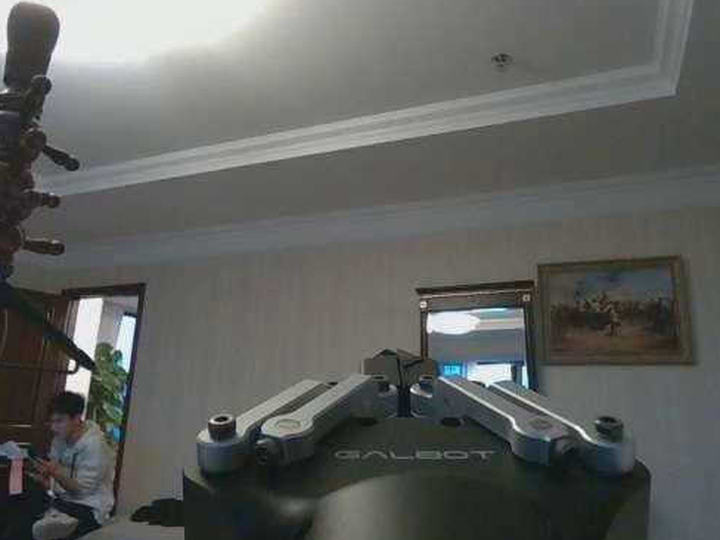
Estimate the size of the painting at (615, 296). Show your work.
Actual span ≈ 59.7 cm
Edges: (614, 260), (617, 362)
Span in the image = sqrt((617 - 614)^2 + (362 - 260)^2) = 102 px
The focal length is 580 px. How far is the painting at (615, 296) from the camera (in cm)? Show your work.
Depth = focal length * actual span / span in the image = 580 * 59.7 / 102 = 339.5 cm
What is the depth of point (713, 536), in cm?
288.6
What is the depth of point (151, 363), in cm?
454.7
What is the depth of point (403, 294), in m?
3.906
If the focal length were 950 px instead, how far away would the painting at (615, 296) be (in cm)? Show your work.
Depth = focal length * actual span / span in the image = 950 * 59.7 / 102 = 556.0 cm
